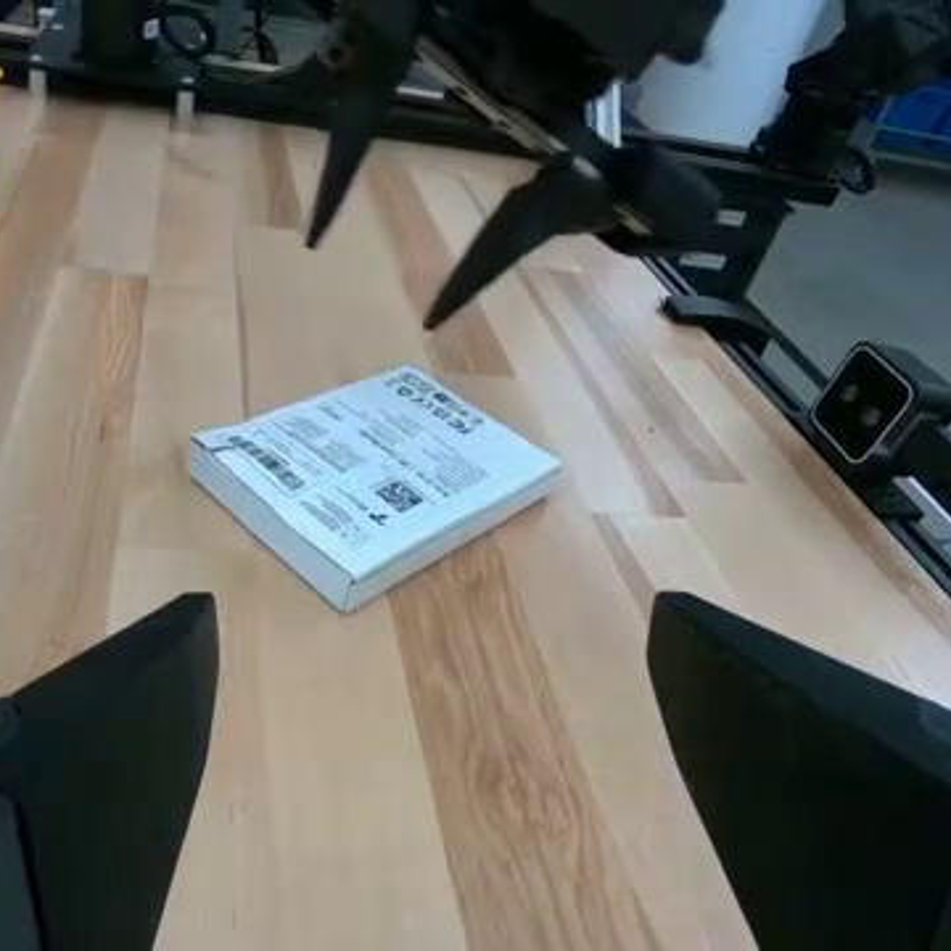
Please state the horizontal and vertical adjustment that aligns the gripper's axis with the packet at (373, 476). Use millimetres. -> Left by 8 mm, down by 54 mm
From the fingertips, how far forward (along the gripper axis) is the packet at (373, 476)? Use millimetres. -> 214 mm
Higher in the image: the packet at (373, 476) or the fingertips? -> The packet at (373, 476)
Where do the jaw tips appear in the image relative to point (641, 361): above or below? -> Below
